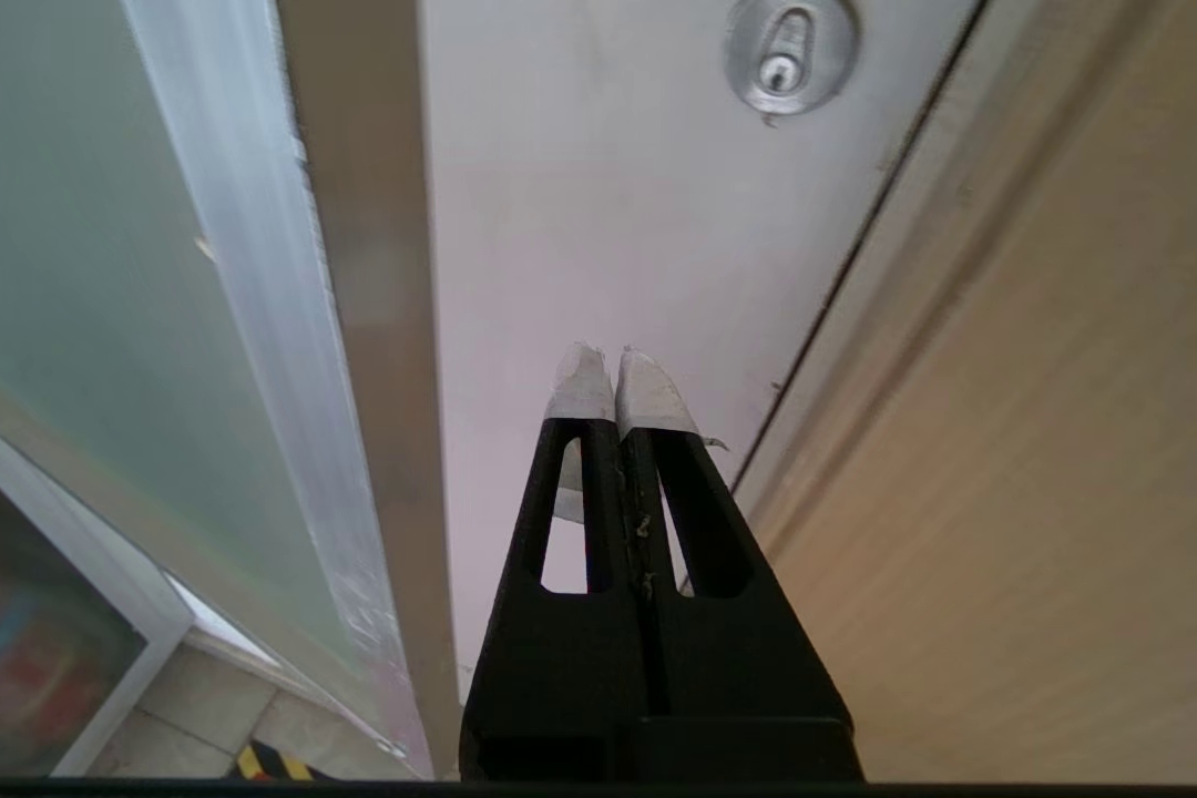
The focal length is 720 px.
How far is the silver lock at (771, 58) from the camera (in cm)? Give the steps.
Physical size: about 4.9 cm
Edge pixels: (726, 58), (855, 58)
Size in pixels = 855 - 726 = 129 px
Distance from the camera = focal length * physical size / size in pixels = 720 * 4.9 / 129 = 27.3 cm
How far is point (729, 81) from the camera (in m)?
0.30
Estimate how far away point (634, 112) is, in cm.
32.3
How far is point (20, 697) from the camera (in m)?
0.86
